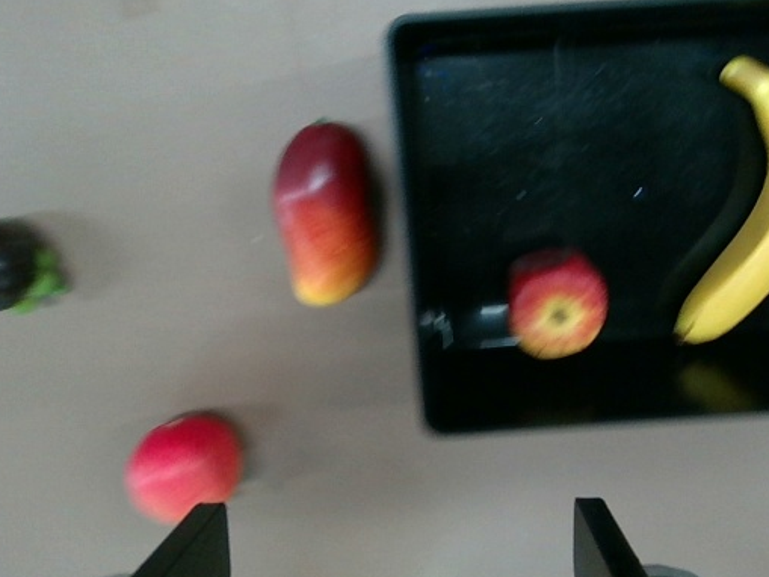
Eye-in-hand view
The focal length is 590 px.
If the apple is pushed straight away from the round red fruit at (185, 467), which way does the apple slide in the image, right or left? Right
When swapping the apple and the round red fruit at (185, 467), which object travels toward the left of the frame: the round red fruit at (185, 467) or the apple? The apple
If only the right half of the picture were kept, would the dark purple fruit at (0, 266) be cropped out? Yes
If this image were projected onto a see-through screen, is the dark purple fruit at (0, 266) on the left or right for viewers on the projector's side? Left
